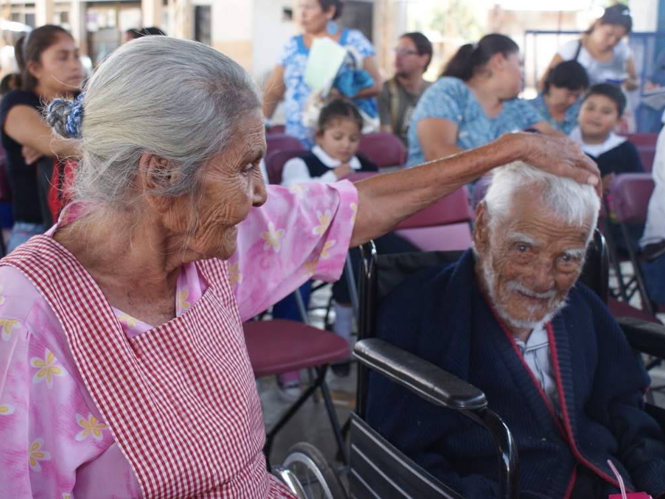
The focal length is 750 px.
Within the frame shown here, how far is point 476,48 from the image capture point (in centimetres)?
398

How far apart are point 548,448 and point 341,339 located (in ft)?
3.49

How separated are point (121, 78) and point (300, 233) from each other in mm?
619

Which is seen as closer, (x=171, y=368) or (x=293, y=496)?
(x=171, y=368)

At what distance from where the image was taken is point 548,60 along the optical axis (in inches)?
395

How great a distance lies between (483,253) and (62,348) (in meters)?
1.20

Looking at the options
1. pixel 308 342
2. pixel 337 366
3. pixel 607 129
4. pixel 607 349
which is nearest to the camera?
pixel 607 349

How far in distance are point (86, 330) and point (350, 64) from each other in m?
4.21

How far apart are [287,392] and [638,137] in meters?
3.34

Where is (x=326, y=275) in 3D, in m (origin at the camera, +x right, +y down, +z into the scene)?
(-0.02, 0.06, 1.81)

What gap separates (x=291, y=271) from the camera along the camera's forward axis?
1.76m

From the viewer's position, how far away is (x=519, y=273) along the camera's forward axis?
1996 mm

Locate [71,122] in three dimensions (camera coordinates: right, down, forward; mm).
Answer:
(-460, -224, 1322)

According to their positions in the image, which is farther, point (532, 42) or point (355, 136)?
point (532, 42)

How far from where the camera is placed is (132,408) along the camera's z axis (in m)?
1.28

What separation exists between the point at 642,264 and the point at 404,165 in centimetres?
214

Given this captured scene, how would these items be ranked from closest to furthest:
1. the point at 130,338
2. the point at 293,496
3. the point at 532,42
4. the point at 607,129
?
the point at 130,338, the point at 293,496, the point at 607,129, the point at 532,42

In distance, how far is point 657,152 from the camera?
3409mm

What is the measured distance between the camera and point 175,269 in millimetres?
1450

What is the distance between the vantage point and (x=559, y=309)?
205 centimetres

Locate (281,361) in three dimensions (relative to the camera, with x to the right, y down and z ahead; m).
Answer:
(-0.17, 0.38, 2.56)

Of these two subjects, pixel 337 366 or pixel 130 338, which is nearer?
pixel 130 338

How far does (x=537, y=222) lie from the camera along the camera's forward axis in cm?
196
